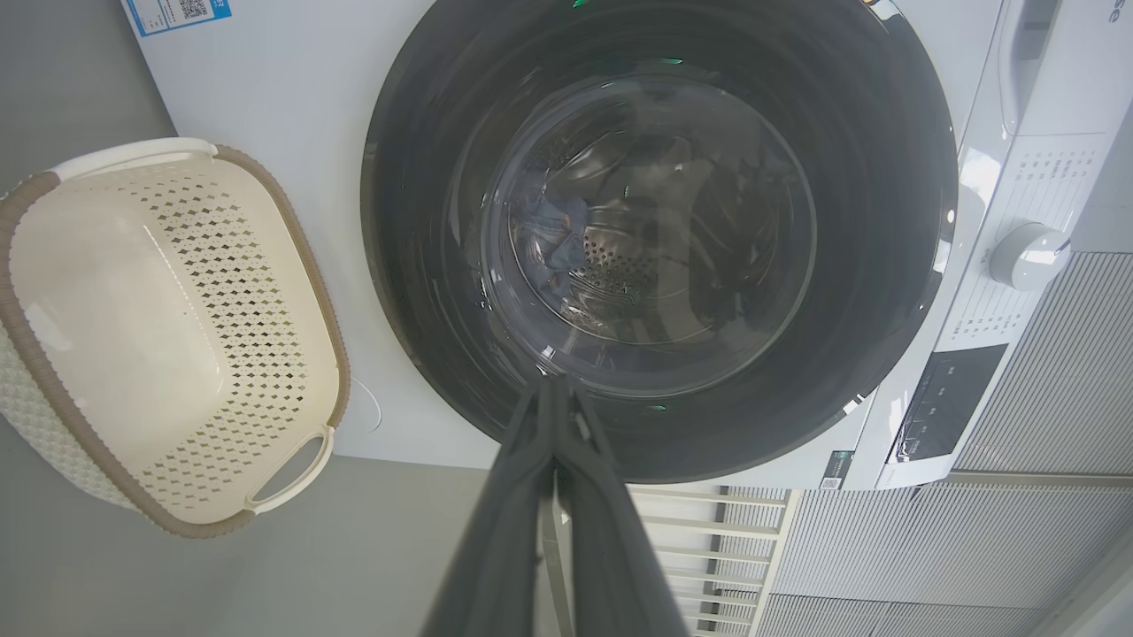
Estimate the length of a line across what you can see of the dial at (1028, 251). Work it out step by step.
Physical size ~ 5.3 cm
Opposite edges: (1014, 289), (1040, 224)
Size in pixels = sqrt((1040 - 1014)**2 + (289 - 224)**2) = 70 px
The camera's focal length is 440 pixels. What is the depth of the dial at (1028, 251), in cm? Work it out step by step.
Distance from the camera = focal length * physical size / size in pixels = 440 * 5.3 / 70 = 33.3 cm
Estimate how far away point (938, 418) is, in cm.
41.8
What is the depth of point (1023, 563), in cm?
70.7
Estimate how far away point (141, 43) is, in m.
0.367
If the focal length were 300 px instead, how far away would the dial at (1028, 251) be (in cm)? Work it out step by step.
Distance from the camera = focal length * physical size / size in pixels = 300 * 5.3 / 70 = 22.7 cm
